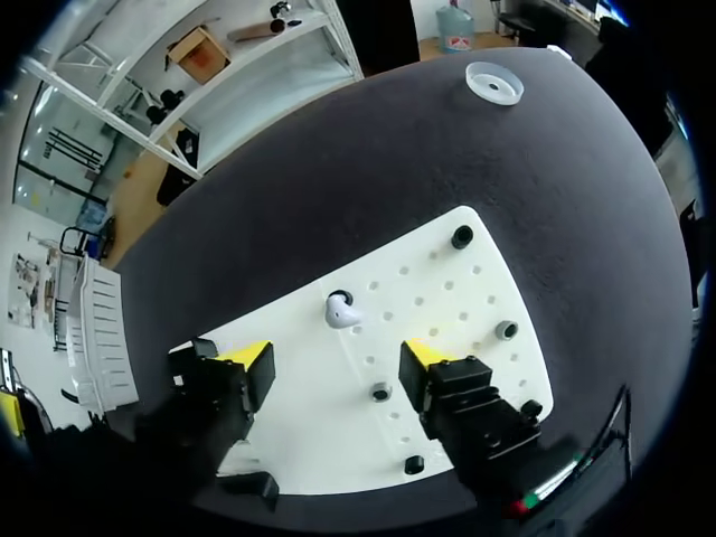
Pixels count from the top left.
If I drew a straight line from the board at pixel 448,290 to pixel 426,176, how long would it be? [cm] 8.2 centimetres
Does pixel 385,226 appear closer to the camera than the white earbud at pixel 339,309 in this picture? No
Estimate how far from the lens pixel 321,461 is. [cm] 12.3 centimetres
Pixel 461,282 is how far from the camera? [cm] 12.7 centimetres
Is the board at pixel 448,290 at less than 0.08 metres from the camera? No
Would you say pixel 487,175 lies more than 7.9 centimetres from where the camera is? Yes
